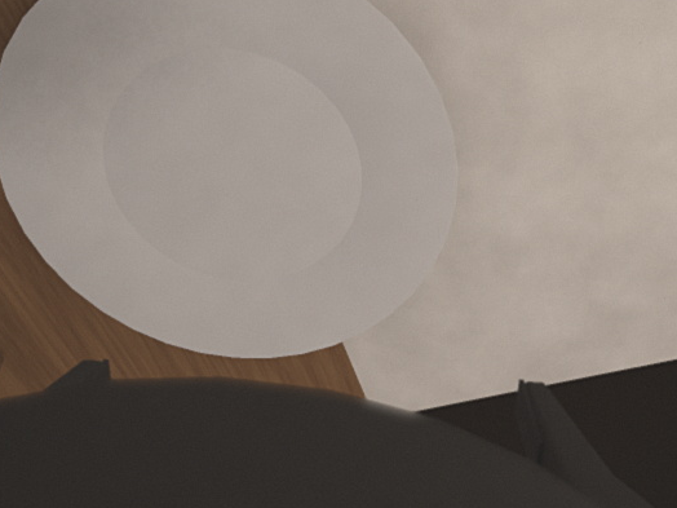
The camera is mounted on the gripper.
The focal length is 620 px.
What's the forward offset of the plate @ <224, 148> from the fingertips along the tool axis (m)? 0.253 m.
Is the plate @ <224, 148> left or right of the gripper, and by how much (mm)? 84 mm to the left.
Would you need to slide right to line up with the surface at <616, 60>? Yes.
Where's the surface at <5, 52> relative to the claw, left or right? Left.
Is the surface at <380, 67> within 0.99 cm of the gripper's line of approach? No.
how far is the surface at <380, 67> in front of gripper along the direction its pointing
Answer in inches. 9.3 in.
